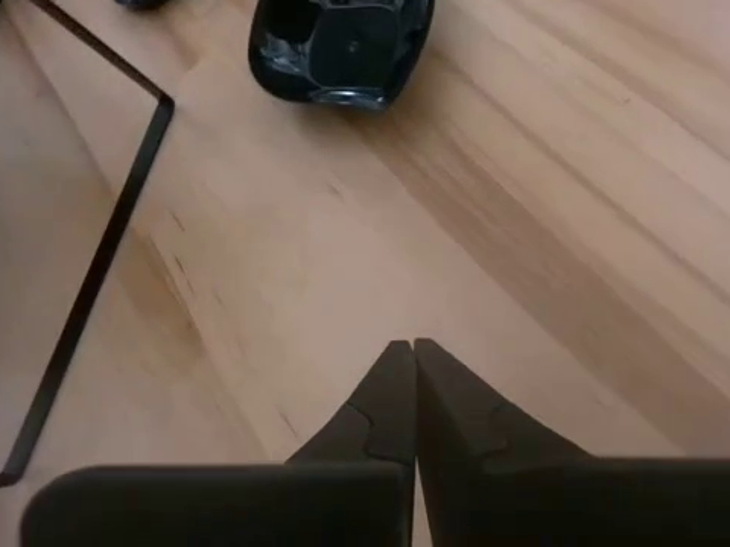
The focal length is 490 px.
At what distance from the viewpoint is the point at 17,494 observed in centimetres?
22.4

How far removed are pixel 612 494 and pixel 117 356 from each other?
234mm

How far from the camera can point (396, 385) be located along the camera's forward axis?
0.080m

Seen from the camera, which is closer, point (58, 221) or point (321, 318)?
point (321, 318)

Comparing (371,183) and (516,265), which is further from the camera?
(371,183)

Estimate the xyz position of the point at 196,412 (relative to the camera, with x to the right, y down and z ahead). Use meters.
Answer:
(-0.071, 0.059, 0.207)

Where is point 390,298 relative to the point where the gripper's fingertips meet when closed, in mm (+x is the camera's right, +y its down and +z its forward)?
(-1, -9, 86)

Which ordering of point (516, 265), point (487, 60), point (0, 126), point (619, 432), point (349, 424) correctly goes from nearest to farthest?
point (349, 424) → point (619, 432) → point (516, 265) → point (487, 60) → point (0, 126)

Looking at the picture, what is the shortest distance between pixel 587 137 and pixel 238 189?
0.499 ft

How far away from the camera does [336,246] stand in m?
0.208

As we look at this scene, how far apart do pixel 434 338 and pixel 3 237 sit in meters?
0.248

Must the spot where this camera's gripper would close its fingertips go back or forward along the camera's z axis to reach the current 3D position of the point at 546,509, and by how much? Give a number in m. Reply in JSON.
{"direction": "back", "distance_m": 0.065}

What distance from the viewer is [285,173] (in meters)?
0.226

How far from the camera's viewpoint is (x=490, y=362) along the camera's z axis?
0.177m

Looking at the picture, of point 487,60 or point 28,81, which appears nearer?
point 487,60

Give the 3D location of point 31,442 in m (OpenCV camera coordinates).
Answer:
(-0.156, 0.079, 0.228)

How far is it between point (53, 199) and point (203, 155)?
0.312ft

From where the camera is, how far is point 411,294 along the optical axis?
19.3 centimetres

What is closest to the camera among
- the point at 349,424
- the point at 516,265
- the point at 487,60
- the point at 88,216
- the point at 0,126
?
the point at 349,424

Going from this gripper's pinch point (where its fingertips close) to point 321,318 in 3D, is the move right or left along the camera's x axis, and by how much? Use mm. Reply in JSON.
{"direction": "left", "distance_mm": 28}

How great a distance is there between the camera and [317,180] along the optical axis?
0.220 m

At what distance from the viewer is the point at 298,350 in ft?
0.659

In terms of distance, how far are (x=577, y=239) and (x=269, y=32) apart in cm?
16.0

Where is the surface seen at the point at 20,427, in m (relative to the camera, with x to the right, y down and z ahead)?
(-0.165, 0.074, 0.233)

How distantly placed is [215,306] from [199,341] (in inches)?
0.65

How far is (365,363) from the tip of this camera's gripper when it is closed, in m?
0.084

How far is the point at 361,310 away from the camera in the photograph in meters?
0.197
